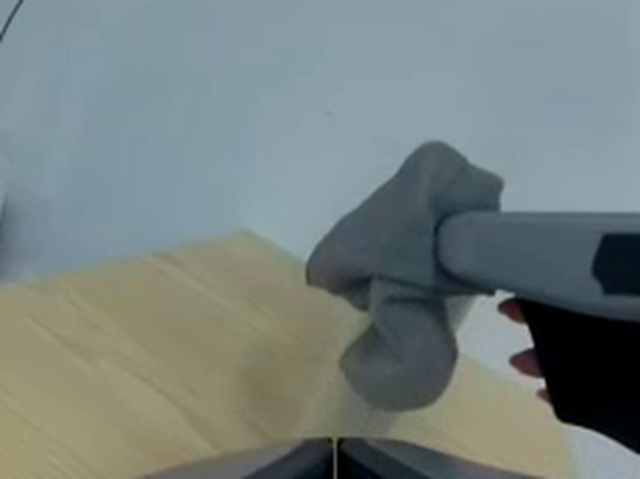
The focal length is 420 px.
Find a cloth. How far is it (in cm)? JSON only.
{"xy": [404, 260], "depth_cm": 15.9}
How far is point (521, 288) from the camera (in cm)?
13.1
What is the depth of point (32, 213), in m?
0.869
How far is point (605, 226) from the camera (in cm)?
11.4
